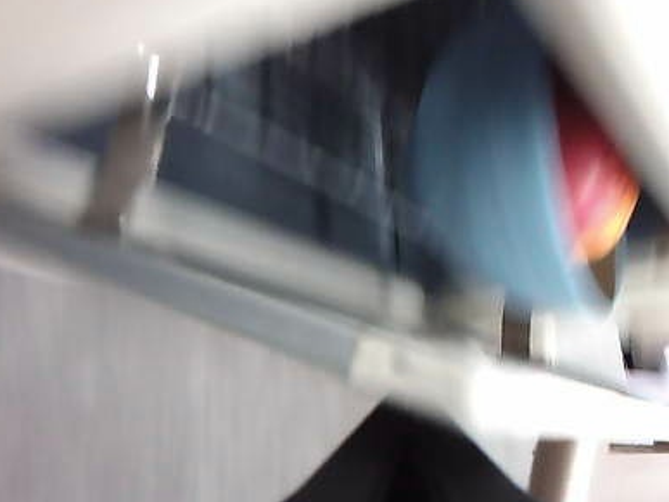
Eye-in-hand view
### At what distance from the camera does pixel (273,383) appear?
363 millimetres

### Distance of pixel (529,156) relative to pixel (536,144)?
3 millimetres

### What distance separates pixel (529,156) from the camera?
169 millimetres

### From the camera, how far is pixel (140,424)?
296 millimetres

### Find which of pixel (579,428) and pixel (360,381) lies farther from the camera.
pixel (579,428)

